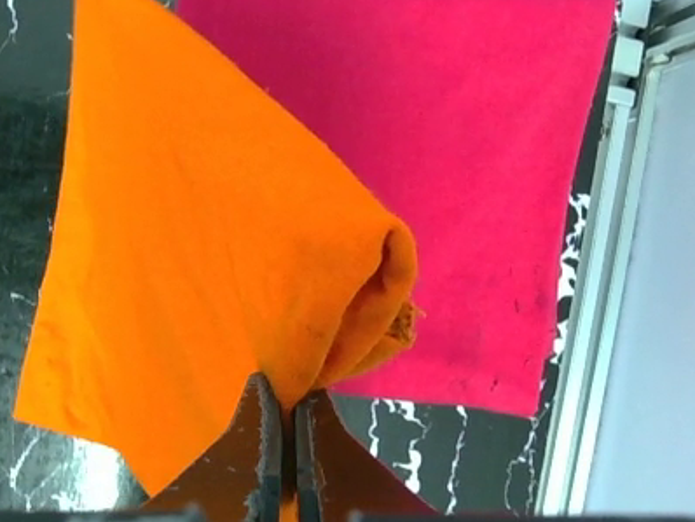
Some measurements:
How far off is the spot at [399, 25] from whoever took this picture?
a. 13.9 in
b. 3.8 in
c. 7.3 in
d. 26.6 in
a. 13.9 in
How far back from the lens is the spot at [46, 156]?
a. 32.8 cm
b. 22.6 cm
a. 32.8 cm
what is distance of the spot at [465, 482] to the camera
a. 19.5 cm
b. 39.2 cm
b. 39.2 cm
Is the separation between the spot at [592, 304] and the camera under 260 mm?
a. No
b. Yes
a. No
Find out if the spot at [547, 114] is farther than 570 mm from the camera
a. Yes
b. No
b. No
